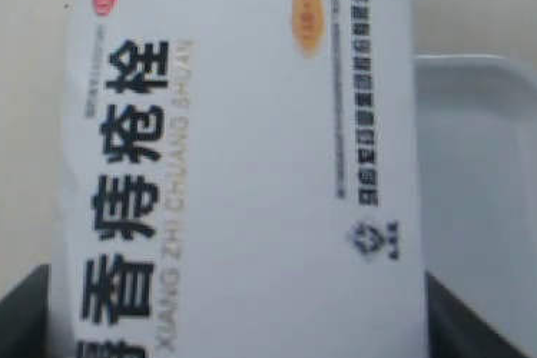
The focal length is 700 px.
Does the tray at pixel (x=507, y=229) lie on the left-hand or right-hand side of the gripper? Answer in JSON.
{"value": "right"}
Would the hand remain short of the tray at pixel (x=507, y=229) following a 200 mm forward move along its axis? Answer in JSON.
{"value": false}
